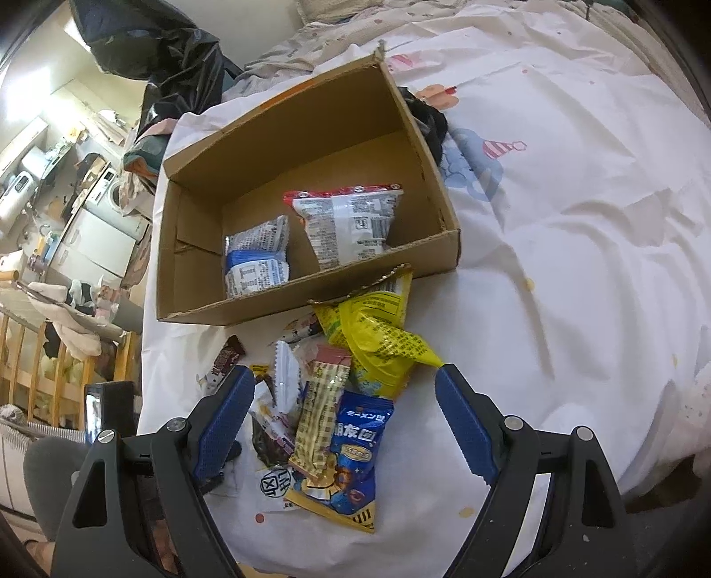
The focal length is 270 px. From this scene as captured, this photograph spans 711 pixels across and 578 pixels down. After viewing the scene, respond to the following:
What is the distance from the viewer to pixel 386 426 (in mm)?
189

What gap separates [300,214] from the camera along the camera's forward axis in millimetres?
220

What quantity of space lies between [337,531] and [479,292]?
225mm

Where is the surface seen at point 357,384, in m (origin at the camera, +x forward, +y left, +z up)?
(0.181, -0.009, -0.060)

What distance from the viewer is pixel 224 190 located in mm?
323

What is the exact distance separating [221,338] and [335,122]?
0.279m

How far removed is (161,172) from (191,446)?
64.9cm

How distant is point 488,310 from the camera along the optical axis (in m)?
0.190

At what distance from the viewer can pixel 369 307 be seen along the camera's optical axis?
173 mm

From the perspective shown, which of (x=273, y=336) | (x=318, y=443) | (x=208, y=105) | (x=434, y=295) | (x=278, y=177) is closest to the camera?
(x=318, y=443)

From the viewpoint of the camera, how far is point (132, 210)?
0.779 meters

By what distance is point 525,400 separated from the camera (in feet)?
0.496

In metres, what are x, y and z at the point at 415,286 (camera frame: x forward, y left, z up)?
(0.227, -0.060, 0.008)

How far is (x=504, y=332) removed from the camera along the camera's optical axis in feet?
0.583

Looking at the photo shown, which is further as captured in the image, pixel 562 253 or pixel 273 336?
pixel 273 336

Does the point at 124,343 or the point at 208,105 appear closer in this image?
the point at 208,105

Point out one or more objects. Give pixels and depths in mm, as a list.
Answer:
- cardboard box [307, 222]: 220 mm
- yellow crumpled bag [378, 338]: 164 mm
- blue pouch [351, 449]: 160 mm

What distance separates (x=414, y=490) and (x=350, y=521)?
0.169ft
